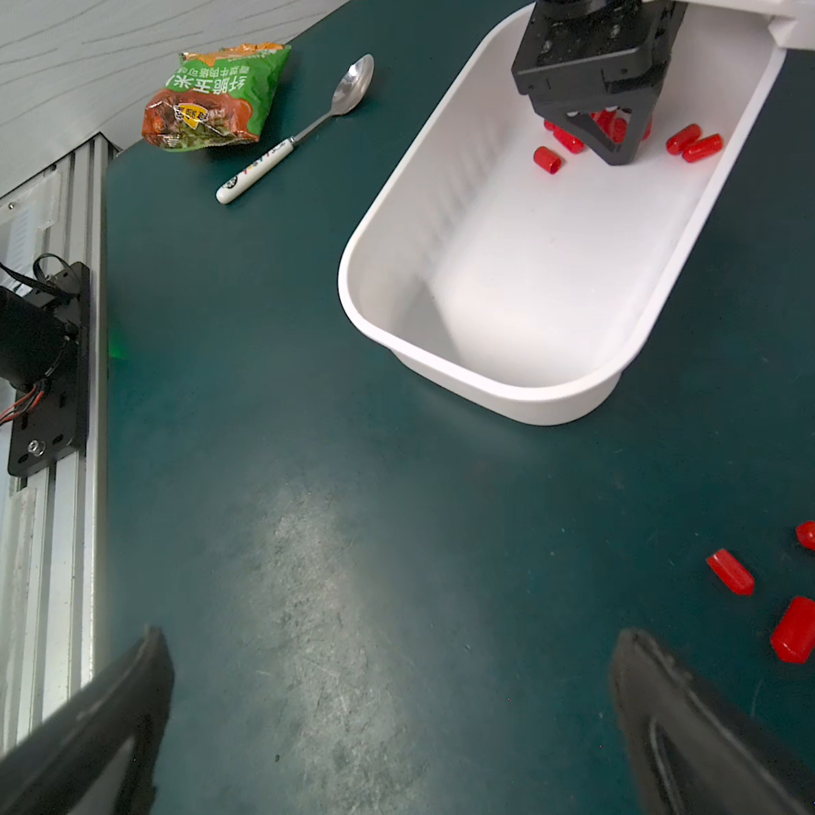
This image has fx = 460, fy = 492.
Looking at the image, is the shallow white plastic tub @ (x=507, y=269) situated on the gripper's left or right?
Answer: right
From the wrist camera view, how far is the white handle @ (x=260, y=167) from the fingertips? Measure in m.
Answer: 0.444 m
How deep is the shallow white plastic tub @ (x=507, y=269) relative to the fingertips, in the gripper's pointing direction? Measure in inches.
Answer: 10.0 in
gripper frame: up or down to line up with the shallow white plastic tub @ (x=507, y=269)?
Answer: up
